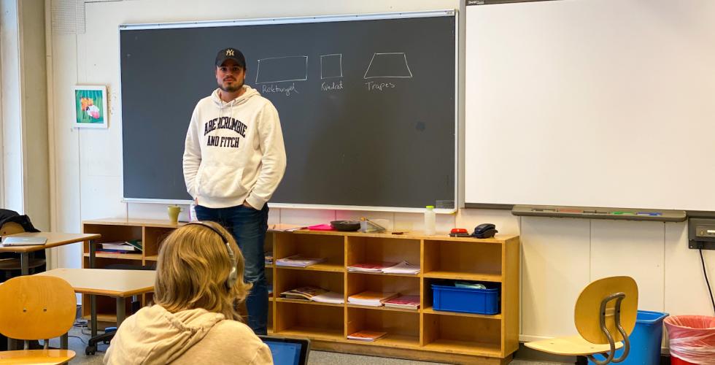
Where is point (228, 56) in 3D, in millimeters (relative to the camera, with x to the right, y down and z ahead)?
(-704, -688, 4047)

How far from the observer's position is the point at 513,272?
4.27 metres

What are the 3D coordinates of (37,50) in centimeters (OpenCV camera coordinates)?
(-236, -98, 546)

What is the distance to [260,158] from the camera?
13.4 ft

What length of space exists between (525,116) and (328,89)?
4.08 feet

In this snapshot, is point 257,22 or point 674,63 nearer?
point 674,63

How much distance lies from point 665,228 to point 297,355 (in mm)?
2722

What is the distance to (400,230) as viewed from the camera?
15.1 ft

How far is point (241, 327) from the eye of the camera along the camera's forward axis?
1.67m

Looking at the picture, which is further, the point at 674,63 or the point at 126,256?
the point at 126,256

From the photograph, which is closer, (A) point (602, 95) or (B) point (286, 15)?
(A) point (602, 95)

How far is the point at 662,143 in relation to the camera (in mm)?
4008

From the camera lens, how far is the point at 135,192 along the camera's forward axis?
17.3 ft

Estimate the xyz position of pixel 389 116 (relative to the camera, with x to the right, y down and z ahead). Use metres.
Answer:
(0.20, -0.41, 4.56)

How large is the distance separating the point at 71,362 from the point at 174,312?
2944 millimetres

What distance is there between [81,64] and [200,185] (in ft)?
6.53

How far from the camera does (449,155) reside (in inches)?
175

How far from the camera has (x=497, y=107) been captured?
4324mm

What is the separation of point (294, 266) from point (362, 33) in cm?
150

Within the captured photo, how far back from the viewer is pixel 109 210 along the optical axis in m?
5.43

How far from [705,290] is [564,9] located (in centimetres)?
172
